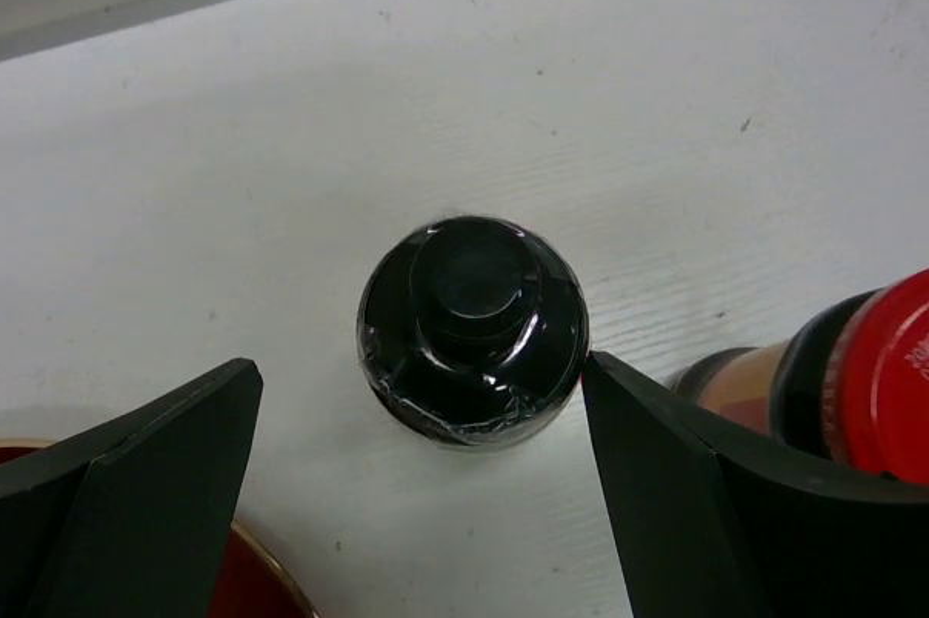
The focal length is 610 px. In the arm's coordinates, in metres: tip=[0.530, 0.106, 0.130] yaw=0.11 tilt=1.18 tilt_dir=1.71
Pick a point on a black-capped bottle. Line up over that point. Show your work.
Black-capped bottle: pixel (472, 329)
Going straight down, the gripper lands at: (419, 369)
Error right in the picture ≈ 0.014 m
Error up in the picture ≈ 0.001 m
Picture right, in the arm's axes = (cos(yaw), sin(yaw)) = (cos(0.11), sin(0.11)) = (0.994, 0.110)
Picture up, in the arm's axes = (-sin(yaw), cos(yaw)) = (-0.110, 0.994)
Move = error right × picture right + error up × picture up = 0.014 × (0.994, 0.110) + 0.001 × (-0.110, 0.994) = (0.014, 0.003) m
Target = tip + move = (0.530, 0.106) + (0.014, 0.003) = (0.544, 0.109) m
Length of the move = √(0.014² + 0.003²) = 0.014 m
Lined up before moving (within 0.02 m)? 0.014 < 0.02, so yes
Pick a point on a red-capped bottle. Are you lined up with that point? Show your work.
Red-capped bottle: pixel (868, 378)
Going straight down, the gripper lands at: (419, 369)
Error right in the picture ≈ 0.090 m
Error up in the picture ≈ -0.009 m
Picture right, in the arm's axes = (cos(yaw), sin(yaw)) = (cos(0.11), sin(0.11)) = (0.994, 0.110)
Picture up, in the arm's axes = (-sin(yaw), cos(yaw)) = (-0.110, 0.994)
Move = error right × picture right + error up × picture up = 0.090 × (0.994, 0.110) + (-0.009) × (-0.110, 0.994) = (0.090, 0.001) m
Target = tip + move = (0.530, 0.106) + (0.090, 0.001) = (0.620, 0.107) m
Length of the move = √(0.090² + 0.001²) = 0.090 m
Lined up (within 0.02 m)? 0.090 ≥ 0.02, so no
